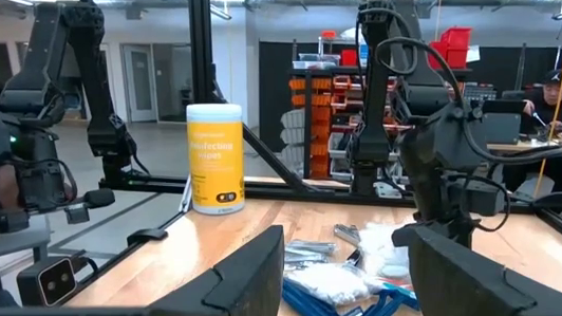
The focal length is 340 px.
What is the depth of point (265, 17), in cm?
531.8
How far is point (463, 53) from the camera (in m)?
2.15
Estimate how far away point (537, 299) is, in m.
0.06
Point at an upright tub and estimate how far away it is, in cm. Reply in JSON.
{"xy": [214, 156], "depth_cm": 66.0}
